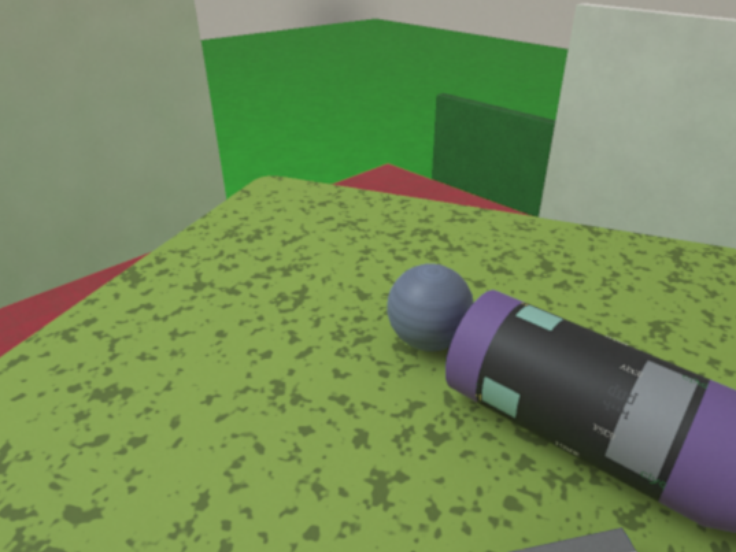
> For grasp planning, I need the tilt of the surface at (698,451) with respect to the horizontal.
~51°
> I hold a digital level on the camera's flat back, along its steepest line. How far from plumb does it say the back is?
~33°
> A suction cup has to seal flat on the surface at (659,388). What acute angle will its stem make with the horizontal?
~74°
